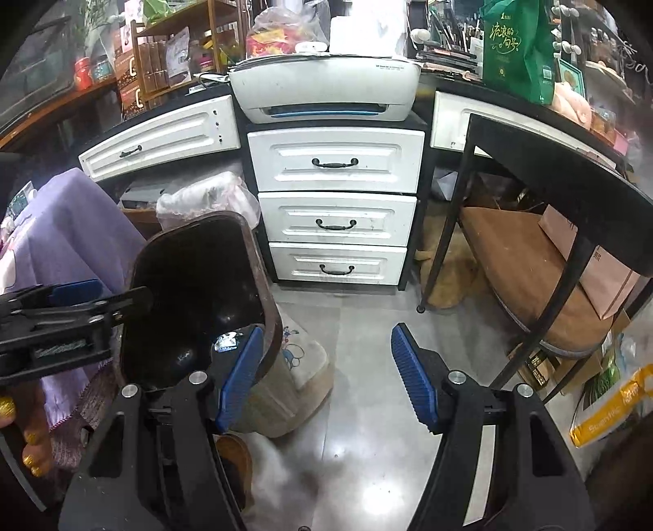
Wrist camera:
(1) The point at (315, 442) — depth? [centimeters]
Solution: 56.6 centimeters
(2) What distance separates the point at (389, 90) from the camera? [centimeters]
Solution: 40.7 centimeters
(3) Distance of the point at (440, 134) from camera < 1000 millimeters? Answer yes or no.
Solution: yes
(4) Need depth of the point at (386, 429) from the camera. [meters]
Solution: 0.581 meters
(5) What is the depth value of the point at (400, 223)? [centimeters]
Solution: 67.3 centimeters
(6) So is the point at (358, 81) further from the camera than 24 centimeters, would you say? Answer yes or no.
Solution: yes
